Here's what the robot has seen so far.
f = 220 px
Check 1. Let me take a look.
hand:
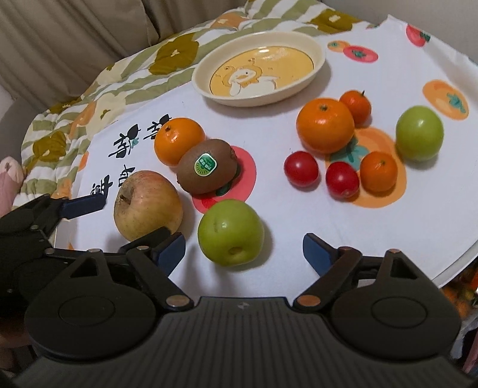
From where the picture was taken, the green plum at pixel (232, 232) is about 16.1 cm away.
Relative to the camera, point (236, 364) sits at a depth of 3.5 cm.
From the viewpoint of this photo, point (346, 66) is 27.9 cm away.
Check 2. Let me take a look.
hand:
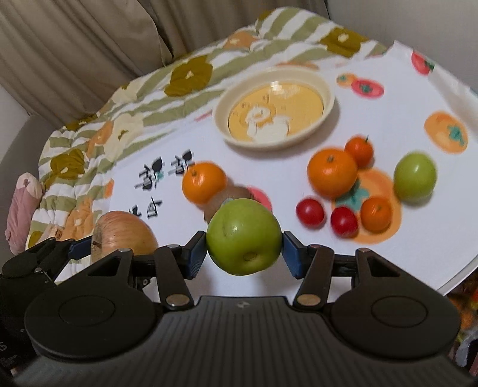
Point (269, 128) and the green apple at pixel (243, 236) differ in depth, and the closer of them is the green apple at pixel (243, 236).
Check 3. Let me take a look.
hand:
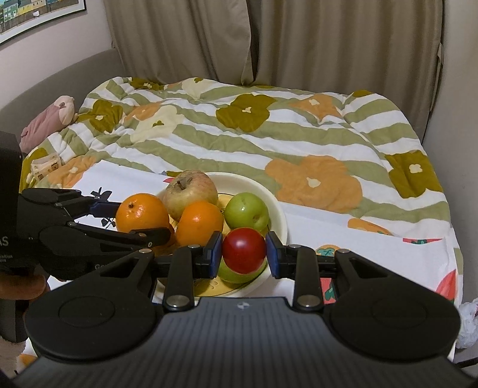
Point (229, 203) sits 27.3 cm from the camera.
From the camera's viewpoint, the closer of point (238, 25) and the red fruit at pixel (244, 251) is the red fruit at pixel (244, 251).
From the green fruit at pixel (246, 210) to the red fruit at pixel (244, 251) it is 13.0 cm.
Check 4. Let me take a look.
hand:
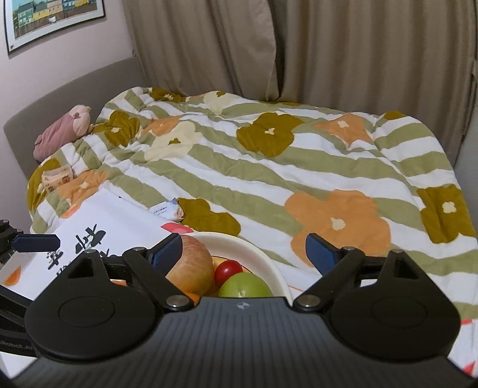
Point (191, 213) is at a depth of 61.8 cm.
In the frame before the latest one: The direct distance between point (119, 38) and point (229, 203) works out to 176.7 cm.
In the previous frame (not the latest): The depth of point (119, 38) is 125.5 cm.
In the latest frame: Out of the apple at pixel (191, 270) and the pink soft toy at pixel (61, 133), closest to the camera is the apple.
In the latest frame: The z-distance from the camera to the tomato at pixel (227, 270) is 22.5 cm.
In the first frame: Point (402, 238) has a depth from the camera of 15.4 cm.
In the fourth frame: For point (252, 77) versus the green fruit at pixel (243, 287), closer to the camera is the green fruit at pixel (243, 287).
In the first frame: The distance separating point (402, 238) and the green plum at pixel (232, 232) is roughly 14.8 cm.
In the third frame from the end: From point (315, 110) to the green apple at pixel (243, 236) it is 27.4 cm.
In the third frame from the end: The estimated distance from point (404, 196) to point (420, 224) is 4.1 cm.
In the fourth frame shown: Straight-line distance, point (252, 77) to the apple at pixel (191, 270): 107.6 cm.
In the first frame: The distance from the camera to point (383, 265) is 7.0 cm.
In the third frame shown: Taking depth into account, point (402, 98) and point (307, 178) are 92.8 cm apart.
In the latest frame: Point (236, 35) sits 96.1 cm from the camera.
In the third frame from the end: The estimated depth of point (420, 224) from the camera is 19.0 cm.
